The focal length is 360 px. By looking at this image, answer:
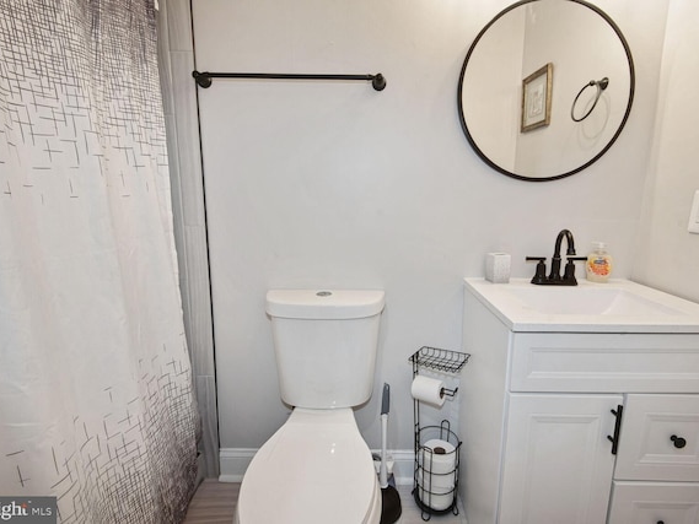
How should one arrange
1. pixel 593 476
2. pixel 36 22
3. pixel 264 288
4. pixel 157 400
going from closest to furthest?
pixel 36 22
pixel 593 476
pixel 157 400
pixel 264 288

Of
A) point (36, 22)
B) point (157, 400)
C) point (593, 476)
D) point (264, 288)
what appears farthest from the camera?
point (264, 288)

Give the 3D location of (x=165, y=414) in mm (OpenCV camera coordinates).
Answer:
(-589, 490, 1176)

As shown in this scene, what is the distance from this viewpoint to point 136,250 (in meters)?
1.05

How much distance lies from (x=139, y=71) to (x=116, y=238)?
532 millimetres

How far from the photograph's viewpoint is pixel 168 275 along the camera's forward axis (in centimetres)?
115

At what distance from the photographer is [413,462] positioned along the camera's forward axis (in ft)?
4.84

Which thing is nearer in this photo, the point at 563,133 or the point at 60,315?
the point at 60,315

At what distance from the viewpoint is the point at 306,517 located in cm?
81

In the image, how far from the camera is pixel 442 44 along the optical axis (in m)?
1.21

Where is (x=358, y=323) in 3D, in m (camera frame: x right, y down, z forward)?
(0.03, 0.21, 1.22)

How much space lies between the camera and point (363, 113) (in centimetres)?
127

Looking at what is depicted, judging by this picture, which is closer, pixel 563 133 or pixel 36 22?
pixel 36 22

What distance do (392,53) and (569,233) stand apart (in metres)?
0.87

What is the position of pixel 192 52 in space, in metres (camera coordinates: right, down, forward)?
(-0.54, -0.73, 1.26)

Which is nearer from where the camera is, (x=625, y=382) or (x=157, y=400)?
(x=625, y=382)

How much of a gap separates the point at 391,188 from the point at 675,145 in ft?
3.06

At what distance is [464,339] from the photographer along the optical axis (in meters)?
1.33

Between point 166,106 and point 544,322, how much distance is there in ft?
4.56

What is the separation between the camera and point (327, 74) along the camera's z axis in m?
1.25

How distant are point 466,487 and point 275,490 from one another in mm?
757

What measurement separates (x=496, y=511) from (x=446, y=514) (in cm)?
43

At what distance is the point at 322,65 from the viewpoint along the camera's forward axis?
1.25 meters
